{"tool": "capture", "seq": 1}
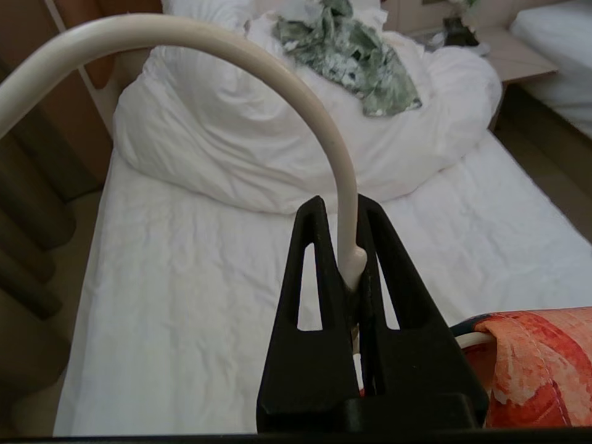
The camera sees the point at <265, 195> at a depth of 104cm.
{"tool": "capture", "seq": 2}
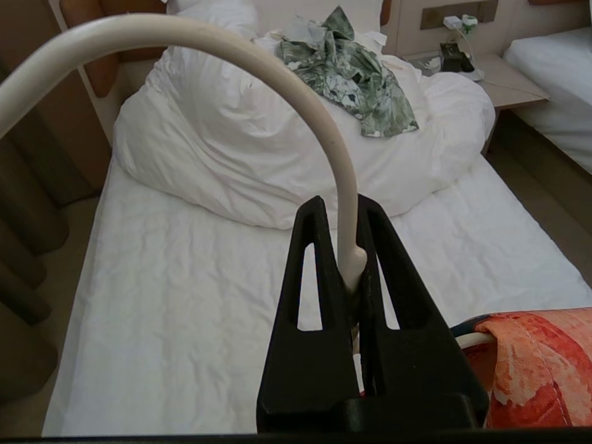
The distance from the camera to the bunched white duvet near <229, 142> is 101cm.
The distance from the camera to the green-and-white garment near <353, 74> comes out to 95cm.
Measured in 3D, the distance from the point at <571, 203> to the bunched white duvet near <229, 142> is 164cm.
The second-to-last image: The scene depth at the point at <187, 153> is 109cm.
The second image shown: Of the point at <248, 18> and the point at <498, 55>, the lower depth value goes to the point at <248, 18>.
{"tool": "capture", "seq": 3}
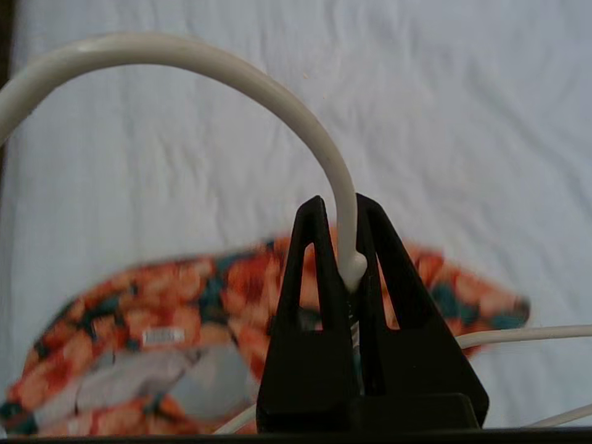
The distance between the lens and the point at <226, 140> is 64cm.
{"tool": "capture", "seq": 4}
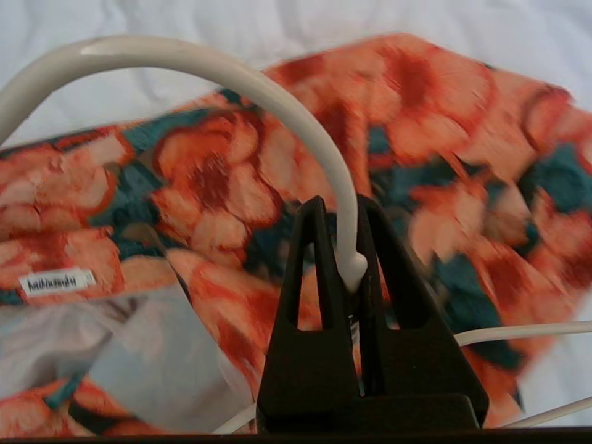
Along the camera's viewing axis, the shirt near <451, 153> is 25cm out.
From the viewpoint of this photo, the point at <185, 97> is 31cm away.
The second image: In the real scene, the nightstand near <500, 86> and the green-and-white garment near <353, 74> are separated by 109cm, point to point.
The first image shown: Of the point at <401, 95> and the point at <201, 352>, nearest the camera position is the point at <201, 352>.
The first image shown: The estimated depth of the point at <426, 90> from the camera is 103cm.
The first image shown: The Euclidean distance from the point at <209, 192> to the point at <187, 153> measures 12cm.
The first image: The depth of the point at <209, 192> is 110cm.
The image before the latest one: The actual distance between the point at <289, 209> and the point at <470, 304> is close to 28cm.
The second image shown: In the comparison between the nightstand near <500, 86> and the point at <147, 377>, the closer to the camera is the point at <147, 377>.
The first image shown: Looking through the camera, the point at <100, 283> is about 97cm away.
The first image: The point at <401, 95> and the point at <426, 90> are 11cm apart.
